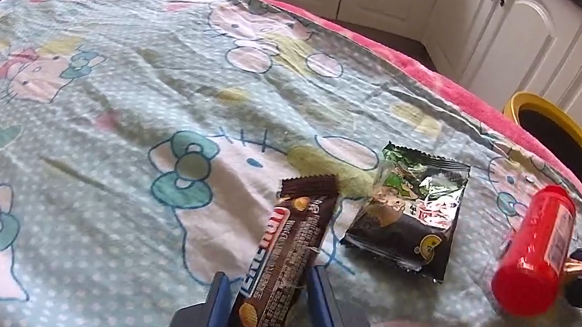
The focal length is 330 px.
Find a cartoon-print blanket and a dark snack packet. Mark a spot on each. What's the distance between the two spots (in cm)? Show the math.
Cartoon-print blanket: pixel (53, 183), depth ≈ 14.1 cm
Dark snack packet: pixel (272, 284), depth ≈ 11.8 cm
Offset in the image plane ≈ 11.7 cm
Depth offset = 14.1 − 11.8 = 2.3 cm
Total distance = √(offset in the image plane² + depth offset²) = √(11.7² + 2.3²) = 11.9 cm
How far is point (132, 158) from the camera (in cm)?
15.5
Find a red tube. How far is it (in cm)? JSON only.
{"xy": [526, 279], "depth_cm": 10.3}
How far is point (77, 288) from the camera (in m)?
0.115
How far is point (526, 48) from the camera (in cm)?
58.3
